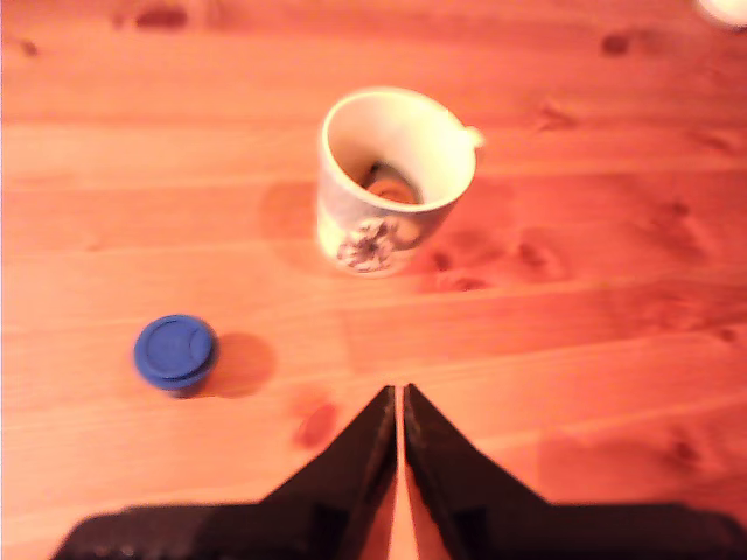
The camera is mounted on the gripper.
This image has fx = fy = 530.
(1) Guess the length of the cup @ x=398, y=128.
(1) 10.9 centimeters
(2) 16.4 centimeters
Solution: 1
(2) I'm curious how wide the cup @ x=398, y=128 is.
(1) 15.4 centimeters
(2) 7.8 centimeters
(3) 30.5 centimeters
Solution: 2
(3) distance camera the cup @ x=398, y=128
(1) 31.4 centimeters
(2) 19.4 centimeters
(3) 50.8 centimeters
(4) 82.1 centimeters
Solution: 1
